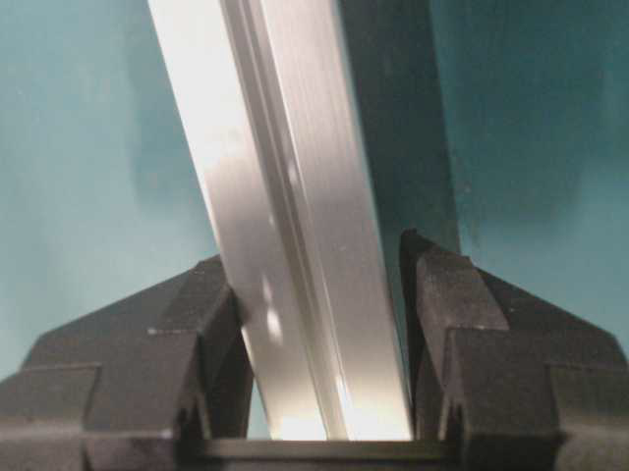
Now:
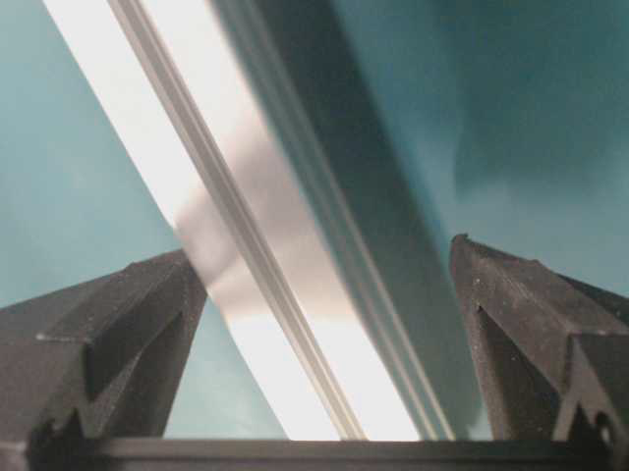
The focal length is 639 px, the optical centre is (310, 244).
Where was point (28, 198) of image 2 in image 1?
out of view
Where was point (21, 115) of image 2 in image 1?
out of view
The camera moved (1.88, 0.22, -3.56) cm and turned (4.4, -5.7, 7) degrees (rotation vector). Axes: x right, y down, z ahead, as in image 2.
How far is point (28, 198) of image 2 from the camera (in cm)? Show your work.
In image 1: out of view, so can't triangulate
Depth by eye ≈ 20.2 cm
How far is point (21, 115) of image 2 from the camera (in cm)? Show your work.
In image 1: out of view, so can't triangulate
Depth by eye ≈ 19.2 cm
